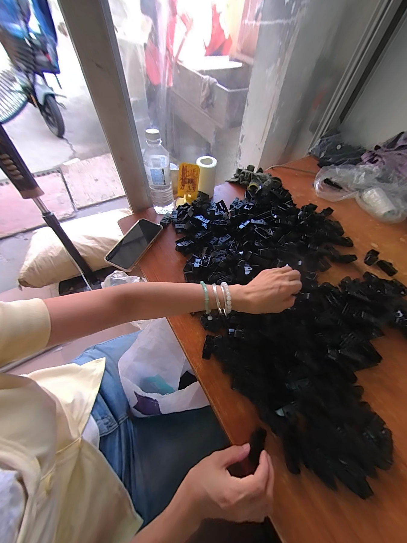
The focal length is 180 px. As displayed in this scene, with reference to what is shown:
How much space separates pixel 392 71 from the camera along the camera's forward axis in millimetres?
645

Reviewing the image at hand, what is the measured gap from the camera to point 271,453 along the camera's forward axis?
0.970 feet

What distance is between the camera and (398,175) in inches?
24.16

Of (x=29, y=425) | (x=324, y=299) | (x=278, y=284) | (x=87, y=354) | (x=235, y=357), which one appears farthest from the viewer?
(x=87, y=354)

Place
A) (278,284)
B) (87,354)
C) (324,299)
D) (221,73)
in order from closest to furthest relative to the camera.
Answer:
(278,284) < (324,299) < (87,354) < (221,73)

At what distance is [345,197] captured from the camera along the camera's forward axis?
2.117ft

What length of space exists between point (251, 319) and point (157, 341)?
0.892 feet

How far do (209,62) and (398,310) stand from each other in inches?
90.69

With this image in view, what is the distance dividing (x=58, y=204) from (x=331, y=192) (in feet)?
5.947

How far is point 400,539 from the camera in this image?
25.5cm

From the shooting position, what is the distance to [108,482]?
30.5 cm

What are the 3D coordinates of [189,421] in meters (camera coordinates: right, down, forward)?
(-0.035, 0.378, 0.458)

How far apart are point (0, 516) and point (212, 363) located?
11.05 inches

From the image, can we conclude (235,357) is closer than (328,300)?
Yes

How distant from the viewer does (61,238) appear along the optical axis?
873mm

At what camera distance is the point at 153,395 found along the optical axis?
35.8 cm

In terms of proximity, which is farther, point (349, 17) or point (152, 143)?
point (349, 17)

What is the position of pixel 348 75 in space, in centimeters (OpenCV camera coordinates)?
(53.3, -72.3, 67.0)

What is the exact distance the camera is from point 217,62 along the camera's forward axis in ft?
5.165

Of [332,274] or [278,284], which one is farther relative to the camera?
[332,274]

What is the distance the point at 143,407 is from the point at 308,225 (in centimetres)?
63.0

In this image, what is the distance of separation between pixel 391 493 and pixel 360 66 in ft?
3.766

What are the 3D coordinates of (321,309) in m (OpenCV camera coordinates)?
(0.261, 0.084, 0.403)
